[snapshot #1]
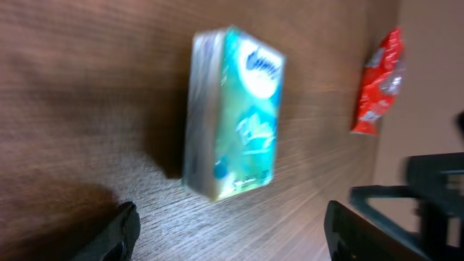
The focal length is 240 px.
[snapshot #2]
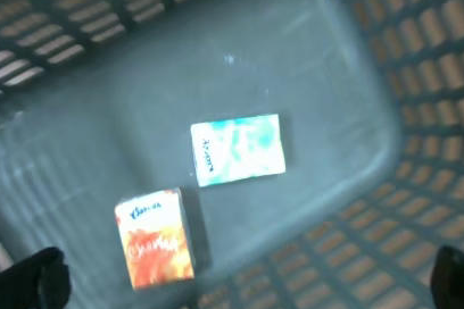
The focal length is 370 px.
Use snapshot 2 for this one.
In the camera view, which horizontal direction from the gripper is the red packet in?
Left
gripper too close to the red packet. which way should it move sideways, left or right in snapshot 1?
Left
